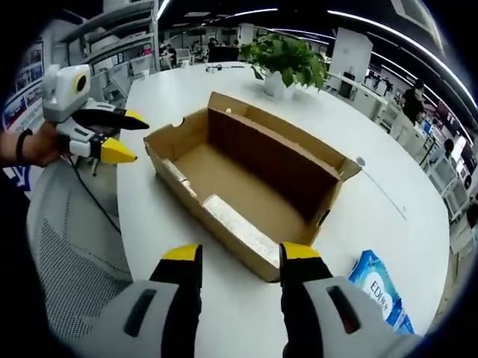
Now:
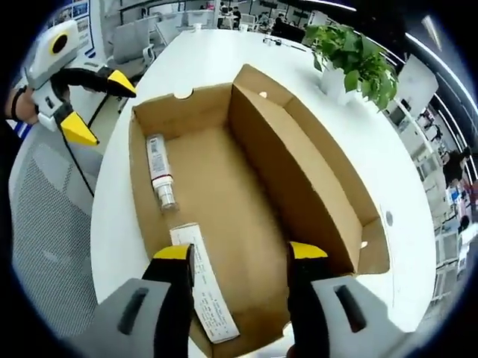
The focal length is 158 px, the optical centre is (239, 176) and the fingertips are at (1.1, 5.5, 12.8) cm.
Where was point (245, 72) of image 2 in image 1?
[213, 98]
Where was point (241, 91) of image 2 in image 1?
[217, 111]
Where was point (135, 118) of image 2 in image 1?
[150, 146]
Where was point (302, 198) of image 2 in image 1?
[289, 163]
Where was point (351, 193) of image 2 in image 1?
[321, 153]
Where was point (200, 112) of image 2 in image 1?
[191, 134]
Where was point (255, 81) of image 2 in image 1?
[222, 102]
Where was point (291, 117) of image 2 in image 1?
[252, 120]
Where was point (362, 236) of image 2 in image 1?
[340, 173]
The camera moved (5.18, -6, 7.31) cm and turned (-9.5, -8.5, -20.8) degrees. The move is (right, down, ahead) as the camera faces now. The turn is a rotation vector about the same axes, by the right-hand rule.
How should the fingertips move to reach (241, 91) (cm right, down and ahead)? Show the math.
Match in image 1: (217, 111)
Lens distortion: small
Without the rotation = (217, 111) rotated by (9.5, 8.5, 20.8) degrees = (271, 79)
Disparity in x = 271 - 241 = 30 px
Pixels from centre = 271 - 239 = 32 px
Depth = (focal length · move right - pixels from centre · move ahead) / disparity = (158 · 5.18 - 32 · 7.31) / 30 = (818.44 - 233.92) / 30 = 584.52 / 30 = 19.5 cm
Right of the camera ≈ 0.3 cm
Down from the camera ≈ -11.7 cm
From the fingertips = (right, down, depth) - fingertips = (0.3, -11.7, 19.5) - (1.1, 5.5, 12.8) = (-0.8, -17.2, 6.7) cm
Would closing now pinch that exact spot? no
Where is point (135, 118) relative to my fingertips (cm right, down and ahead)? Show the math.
Match in image 1: (150, 146)
Lens distortion: too large to triangulate
Depth ≈ 16.7 cm
Right of the camera ≈ -13.9 cm
Down from the camera ≈ -7.7 cm
From the fingertips = (right, down, depth) - fingertips = (-13.9, -7.7, 16.7) - (1.1, 5.5, 12.8) = (-15.0, -13.2, 3.9) cm
Would closing now pinch that exact spot? no
